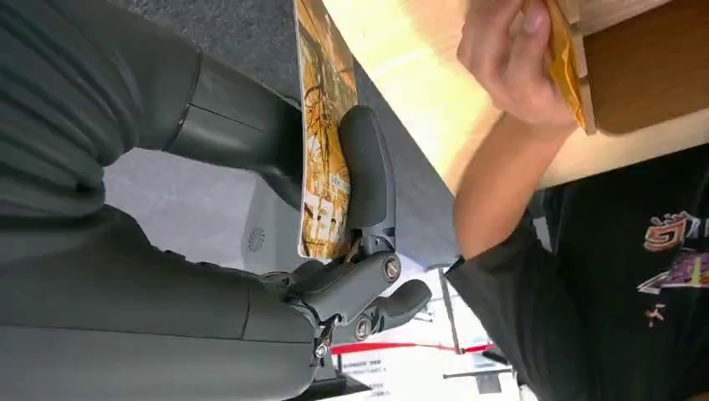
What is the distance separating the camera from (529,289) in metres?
0.497

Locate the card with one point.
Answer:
[322, 109]

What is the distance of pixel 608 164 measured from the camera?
1.669 feet

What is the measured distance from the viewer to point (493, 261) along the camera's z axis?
0.493m

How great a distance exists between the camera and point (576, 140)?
44.8 centimetres
